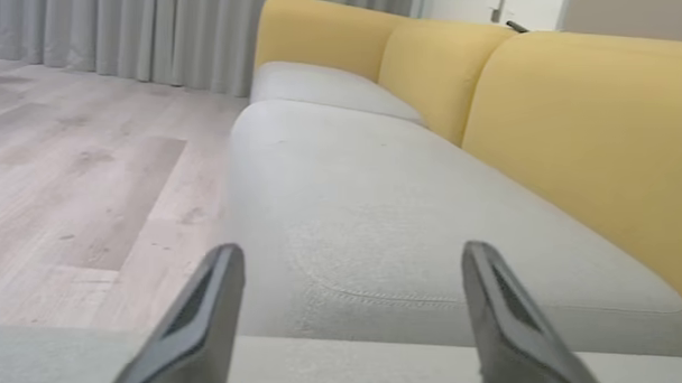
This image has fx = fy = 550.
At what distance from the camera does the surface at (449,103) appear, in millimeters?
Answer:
Around 1780 millimeters
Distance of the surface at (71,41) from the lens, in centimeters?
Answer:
Around 337.2 centimeters
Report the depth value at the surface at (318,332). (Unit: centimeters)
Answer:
Around 55.0 centimeters
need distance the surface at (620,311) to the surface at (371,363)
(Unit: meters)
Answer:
Around 0.409 meters
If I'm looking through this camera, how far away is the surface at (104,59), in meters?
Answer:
Around 3.434 meters
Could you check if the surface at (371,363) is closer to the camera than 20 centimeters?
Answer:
No
